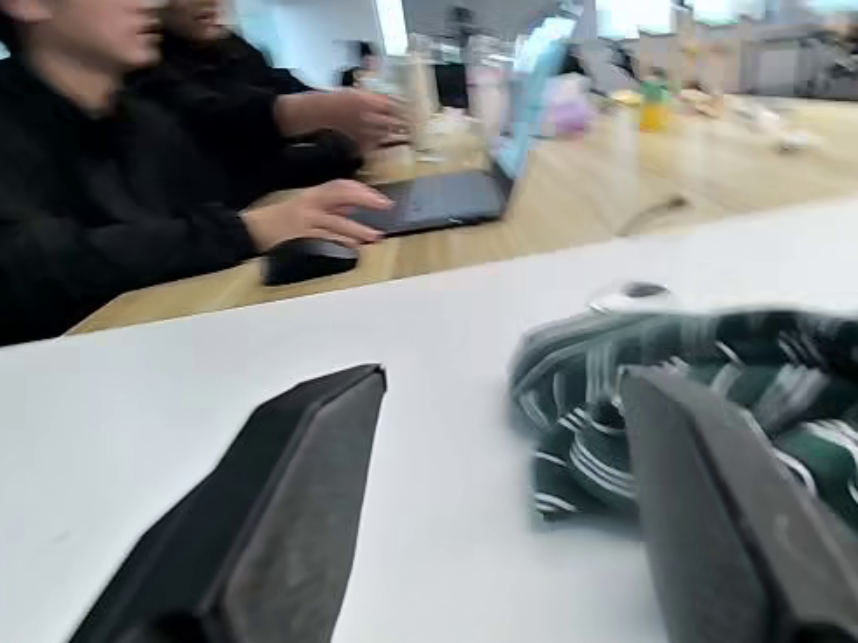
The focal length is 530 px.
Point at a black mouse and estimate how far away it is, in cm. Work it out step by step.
Location: (303, 259)
Edges: (263, 267), (352, 249)
Size in pixels = √((352 - 263)² + (267 - 249)²) = 91 px
Actual size ≈ 8.4 cm
Distance from the camera = focal length · actual size / size in pixels = 530 · 8.4 / 91 = 48.9 cm
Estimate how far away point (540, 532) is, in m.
0.19
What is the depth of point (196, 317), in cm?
42.3
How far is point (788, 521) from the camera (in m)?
0.06
